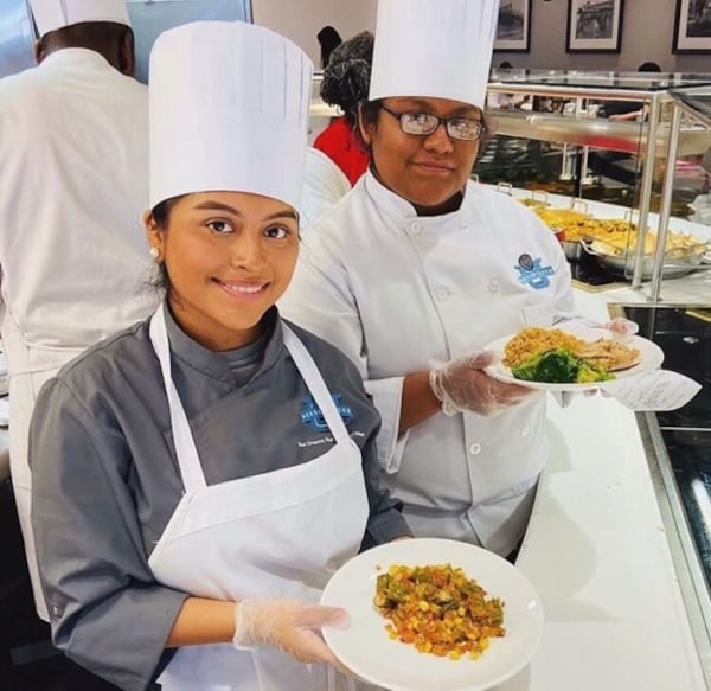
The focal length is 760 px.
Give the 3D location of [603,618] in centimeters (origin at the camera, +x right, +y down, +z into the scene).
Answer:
(33, 37, 102)

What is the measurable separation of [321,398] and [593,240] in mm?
1661

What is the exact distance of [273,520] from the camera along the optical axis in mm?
938

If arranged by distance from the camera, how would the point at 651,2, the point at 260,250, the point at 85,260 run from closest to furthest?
the point at 260,250
the point at 85,260
the point at 651,2

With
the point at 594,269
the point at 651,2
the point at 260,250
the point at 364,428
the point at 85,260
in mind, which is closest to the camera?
the point at 260,250

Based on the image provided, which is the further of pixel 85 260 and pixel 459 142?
pixel 85 260

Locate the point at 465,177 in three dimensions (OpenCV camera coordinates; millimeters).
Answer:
(177, -272, 1226)

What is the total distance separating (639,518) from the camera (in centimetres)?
122

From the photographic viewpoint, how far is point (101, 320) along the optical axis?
1486 millimetres

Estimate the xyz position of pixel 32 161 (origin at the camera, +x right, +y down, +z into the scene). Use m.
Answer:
(-0.59, -0.33, 1.38)

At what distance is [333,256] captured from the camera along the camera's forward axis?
3.99ft

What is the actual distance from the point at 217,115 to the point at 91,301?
26.3 inches

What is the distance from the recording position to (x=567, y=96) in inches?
84.8

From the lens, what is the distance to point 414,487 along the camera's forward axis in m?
1.26

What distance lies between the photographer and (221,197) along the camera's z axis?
91cm

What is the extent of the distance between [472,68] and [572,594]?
2.72 ft

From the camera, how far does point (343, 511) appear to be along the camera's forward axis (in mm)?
1009

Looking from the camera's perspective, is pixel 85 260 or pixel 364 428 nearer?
pixel 364 428

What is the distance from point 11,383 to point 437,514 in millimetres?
893

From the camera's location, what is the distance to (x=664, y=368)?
1598mm

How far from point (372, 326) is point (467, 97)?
15.5 inches

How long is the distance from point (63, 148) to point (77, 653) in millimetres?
910

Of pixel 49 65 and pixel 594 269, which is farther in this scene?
pixel 594 269
